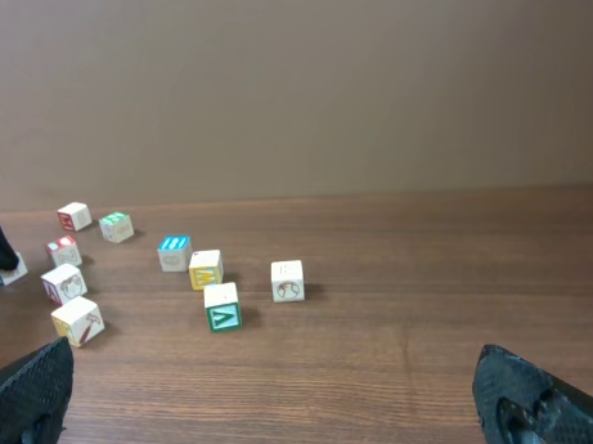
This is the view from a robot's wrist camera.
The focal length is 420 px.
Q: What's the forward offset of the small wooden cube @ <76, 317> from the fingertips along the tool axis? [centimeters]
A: That'd be 22.3 cm.
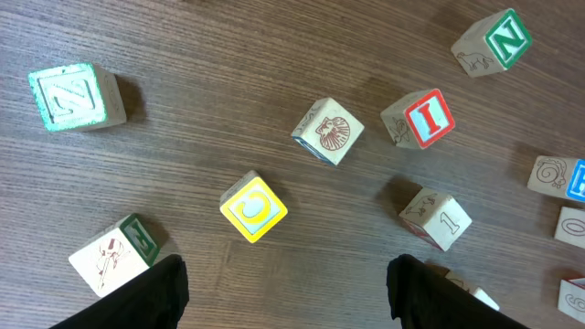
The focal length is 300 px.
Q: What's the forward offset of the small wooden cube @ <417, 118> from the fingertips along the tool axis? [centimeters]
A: That'd be 11.1 cm.
